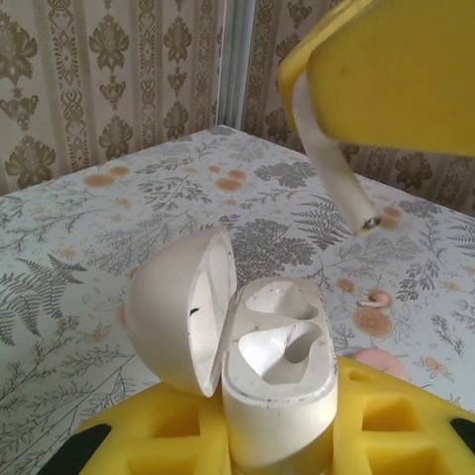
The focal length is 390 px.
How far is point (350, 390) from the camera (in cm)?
7.1
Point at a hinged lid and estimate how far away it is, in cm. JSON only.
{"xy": [181, 308], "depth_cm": 6.0}
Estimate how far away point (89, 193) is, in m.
0.502
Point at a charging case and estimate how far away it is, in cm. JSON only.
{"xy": [279, 376], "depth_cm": 6.5}
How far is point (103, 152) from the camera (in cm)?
59.6
